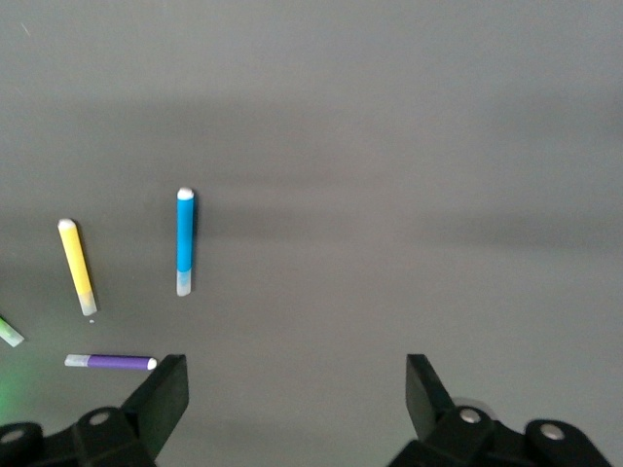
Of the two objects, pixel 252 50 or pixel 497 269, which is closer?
pixel 252 50

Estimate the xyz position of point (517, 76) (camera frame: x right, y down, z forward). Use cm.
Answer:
(16.2, -12.6, 29.8)

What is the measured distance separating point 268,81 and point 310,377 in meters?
0.37

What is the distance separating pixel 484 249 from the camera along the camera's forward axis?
37.6 centimetres

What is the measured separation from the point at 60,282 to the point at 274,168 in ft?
1.06

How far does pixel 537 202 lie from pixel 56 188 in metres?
0.48

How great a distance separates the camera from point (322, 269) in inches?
16.14

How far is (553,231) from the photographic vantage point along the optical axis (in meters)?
0.36

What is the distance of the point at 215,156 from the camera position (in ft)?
1.18

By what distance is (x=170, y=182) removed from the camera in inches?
14.93

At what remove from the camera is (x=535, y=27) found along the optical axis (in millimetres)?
280

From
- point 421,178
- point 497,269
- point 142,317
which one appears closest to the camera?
point 421,178

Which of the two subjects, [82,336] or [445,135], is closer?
[445,135]

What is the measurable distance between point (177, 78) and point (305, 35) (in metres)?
0.12

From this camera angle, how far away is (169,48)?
31.6cm

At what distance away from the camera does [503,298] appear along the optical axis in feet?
1.32

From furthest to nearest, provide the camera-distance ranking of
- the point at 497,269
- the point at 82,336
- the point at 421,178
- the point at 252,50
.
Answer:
the point at 82,336 → the point at 497,269 → the point at 421,178 → the point at 252,50

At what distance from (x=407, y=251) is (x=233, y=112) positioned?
217 mm

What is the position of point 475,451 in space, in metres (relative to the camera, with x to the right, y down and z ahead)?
(0.039, 0.053, 0.090)

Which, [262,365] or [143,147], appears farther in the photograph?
[262,365]

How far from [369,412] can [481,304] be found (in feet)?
0.75

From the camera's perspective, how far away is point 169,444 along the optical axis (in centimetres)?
61.9

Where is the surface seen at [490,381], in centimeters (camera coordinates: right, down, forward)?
(21.9, 18.3, 46.5)
